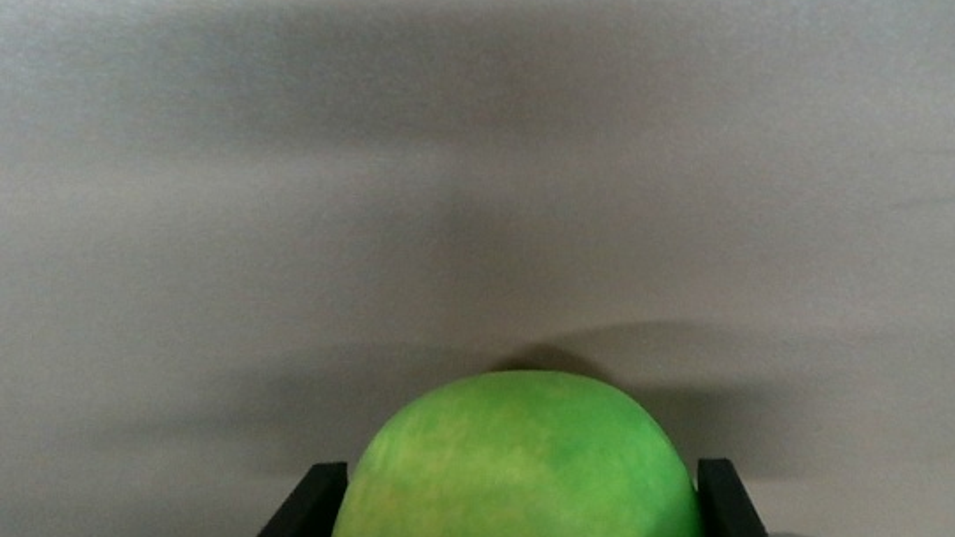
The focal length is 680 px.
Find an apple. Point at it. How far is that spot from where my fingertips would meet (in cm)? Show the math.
Where the fingertips would meet: pixel (522, 481), depth ≈ 16.4 cm
Apple: pixel (518, 516), depth ≈ 11.2 cm
Ahead = object depth − fingertip depth = 11.2 − 16.4 = -5.2 cm
Right of the fingertips ≈ 0.3 cm
Down from the fingertips ≈ -1.3 cm
Straight-line distance = √(ahead² + right² + down²) = √((-5.2)² + 0.3² + (-1.3)²) = 5.4 cm
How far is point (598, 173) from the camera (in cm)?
14.6
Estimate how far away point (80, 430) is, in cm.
17.5
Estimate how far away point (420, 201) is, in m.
0.150
